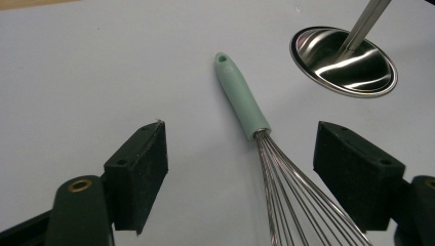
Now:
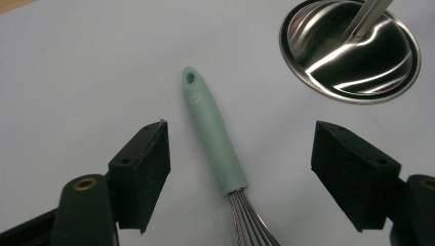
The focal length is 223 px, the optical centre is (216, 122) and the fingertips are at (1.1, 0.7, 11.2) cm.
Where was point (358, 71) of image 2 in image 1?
[352, 74]
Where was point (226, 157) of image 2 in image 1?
[251, 107]
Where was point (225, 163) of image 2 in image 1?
[251, 111]
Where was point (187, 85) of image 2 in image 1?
[219, 63]
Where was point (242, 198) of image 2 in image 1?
[267, 137]
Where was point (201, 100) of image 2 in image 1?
[233, 70]
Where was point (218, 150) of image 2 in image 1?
[245, 103]
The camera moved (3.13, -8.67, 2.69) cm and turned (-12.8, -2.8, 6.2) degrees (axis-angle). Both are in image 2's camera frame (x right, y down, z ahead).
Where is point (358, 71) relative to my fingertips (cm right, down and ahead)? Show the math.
Same point in image 1: (352, 74)
Lens distortion: small
Without the rotation = (352, 74) rotated by (12.8, 2.8, -6.2) degrees = (371, -2)
Parallax in y = -2 - 71 = -73 px
Pixels from centre = -2 - 122 = -124 px
Depth = (focal length * move down - pixels from centre * move ahead) / parallax = (223 * (-8.67) - (-124) * 2.69) / (-73) = (-1933.41 - (-333.56)) / (-73) = -1599.85 / (-73) = 21.9 cm
Right of the camera ~ 14.1 cm
Down from the camera ~ -5.1 cm
Offset = (right, down, depth) - fingertips = (14.1, -5.1, 21.9) - (1.1, 0.7, 11.2) = (13.0, -5.8, 10.7) cm
Would closing now pinch that exact spot? no
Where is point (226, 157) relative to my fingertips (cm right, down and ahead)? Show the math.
Same point in image 1: (251, 107)
Lens distortion: small
Without the rotation = (251, 107) rotated by (12.8, 2.8, -6.2) degrees = (259, 50)
Parallax in y = 50 - 157 = -107 px
Pixels from centre = 50 - 122 = -72 px
Depth = (focal length * move down - pixels from centre * move ahead) / parallax = (223 * (-8.67) - (-72) * 2.69) / (-107) = (-1933.41 - (-193.68)) / (-107) = -1739.73 / (-107) = 16.3 cm
Right of the camera = (x - centre x) * depth / focal length = (226 - 216) * 16.3 / 223 = 0.7 cm
Down from the camera = (y - centre y) * depth / focal length = (157 - 122) * 16.3 / 223 = 2.6 cm
Offset = (right, down, depth) - fingertips = (0.7, 2.6, 16.3) - (1.1, 0.7, 11.2) = (-0.4, 1.9, 5.1) cm
Would closing now pinch that exact spot? no
